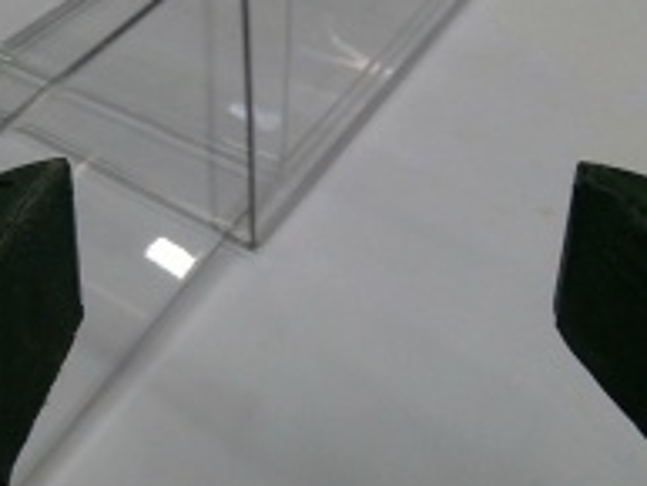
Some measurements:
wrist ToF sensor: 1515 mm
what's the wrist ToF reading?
The wrist ToF sensor reads 1515 mm.
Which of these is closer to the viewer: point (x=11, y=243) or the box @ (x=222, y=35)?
Point (x=11, y=243) is closer.
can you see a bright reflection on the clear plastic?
Yes, there's a bright white reflection on it.
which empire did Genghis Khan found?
The Mongol Empire
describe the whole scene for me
A transparent, straight-edged plastic object takes up the upper left and extends down the left side, with bright reflections on it. The rest of the view is mostly a plain whitish-grey surface. Two dark gripper fingers come in from the left and right edges, and the gap between them is open.
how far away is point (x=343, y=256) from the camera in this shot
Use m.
Estimated at 0.236 m.
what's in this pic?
A clear plastic box-like object sits on a pale surface, with two dark gripper fingers at the left and right edges.
